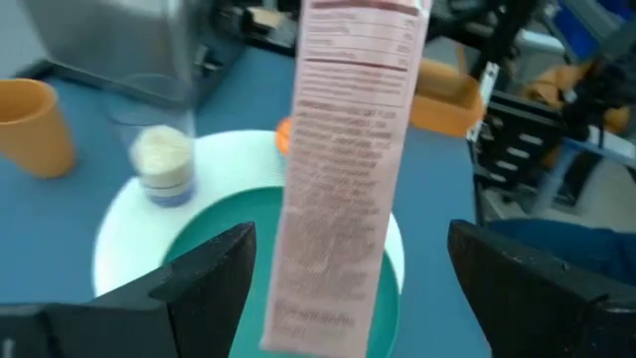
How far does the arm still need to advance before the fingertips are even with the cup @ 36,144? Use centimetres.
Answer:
Something like 25.6 centimetres.
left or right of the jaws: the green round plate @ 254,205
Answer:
Hmm, left.
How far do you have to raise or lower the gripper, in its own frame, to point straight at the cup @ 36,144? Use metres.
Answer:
For the arm to point straight at the cup @ 36,144, its up/down shift in the gripper frame is 0.028 metres down.
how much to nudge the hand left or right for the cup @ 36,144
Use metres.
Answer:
From here, 0.334 metres left.
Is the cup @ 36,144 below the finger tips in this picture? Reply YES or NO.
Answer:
NO.
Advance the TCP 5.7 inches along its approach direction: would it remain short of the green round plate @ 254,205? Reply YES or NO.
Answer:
YES
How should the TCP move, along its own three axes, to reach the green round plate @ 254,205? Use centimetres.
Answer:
Move 9.7 centimetres left, 11.7 centimetres down and 28.9 centimetres forward.
